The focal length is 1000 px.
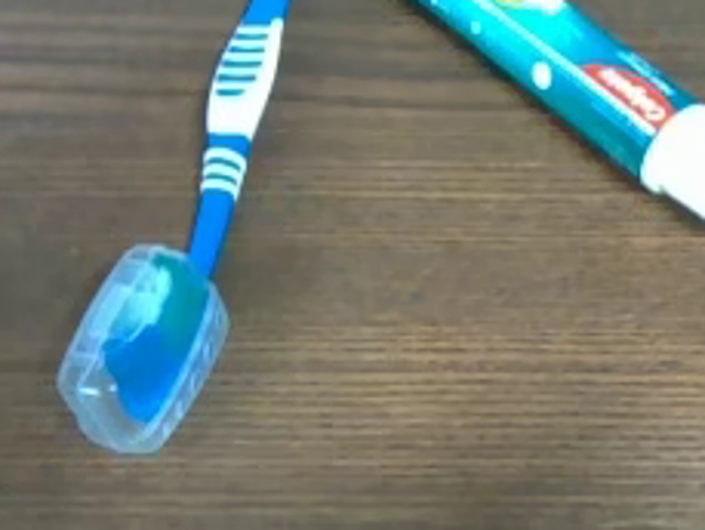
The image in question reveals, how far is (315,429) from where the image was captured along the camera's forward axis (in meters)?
0.21

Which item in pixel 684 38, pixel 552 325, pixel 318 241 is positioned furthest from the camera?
pixel 684 38

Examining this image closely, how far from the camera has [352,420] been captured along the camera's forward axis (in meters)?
0.21

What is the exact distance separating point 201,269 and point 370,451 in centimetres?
5.6

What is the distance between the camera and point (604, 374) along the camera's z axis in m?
0.20

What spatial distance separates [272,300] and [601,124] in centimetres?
8.2

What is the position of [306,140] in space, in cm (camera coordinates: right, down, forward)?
(-1.0, -3.0, 25.0)

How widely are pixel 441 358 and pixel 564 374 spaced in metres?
0.03

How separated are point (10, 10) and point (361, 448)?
159 millimetres

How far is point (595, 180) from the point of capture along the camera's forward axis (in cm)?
23.1

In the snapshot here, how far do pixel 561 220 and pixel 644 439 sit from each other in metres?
0.06

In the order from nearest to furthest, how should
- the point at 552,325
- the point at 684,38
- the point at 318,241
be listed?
1. the point at 552,325
2. the point at 318,241
3. the point at 684,38

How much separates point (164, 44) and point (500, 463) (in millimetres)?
144

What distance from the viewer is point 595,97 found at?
219mm

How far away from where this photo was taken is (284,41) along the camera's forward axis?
0.27 metres

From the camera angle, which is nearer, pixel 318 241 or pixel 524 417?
pixel 524 417

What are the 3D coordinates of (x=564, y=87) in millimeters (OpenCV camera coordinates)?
(48, -41, 226)

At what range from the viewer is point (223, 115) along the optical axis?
0.807ft

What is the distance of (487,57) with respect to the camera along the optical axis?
0.26 meters

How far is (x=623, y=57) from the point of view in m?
0.22

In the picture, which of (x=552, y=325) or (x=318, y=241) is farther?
(x=318, y=241)

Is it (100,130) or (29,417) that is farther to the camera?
(100,130)

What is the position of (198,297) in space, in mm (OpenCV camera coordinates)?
(-30, 7, 212)
